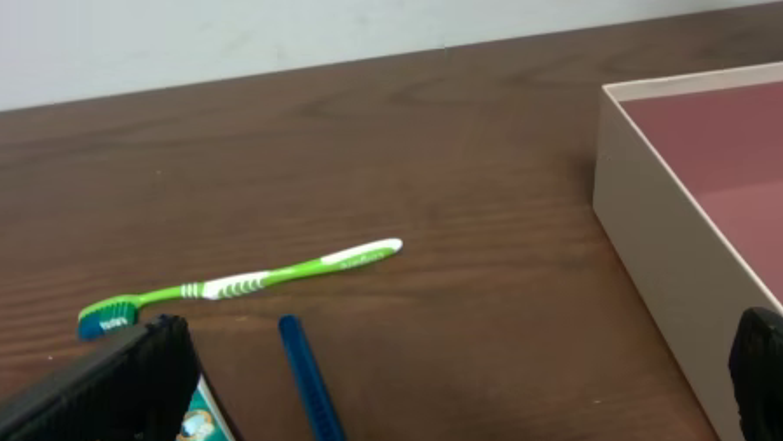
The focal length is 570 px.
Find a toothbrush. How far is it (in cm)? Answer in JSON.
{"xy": [108, 314], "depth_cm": 31.4}
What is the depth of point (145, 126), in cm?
52.0
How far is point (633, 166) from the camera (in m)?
0.291
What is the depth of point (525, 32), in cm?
63.1
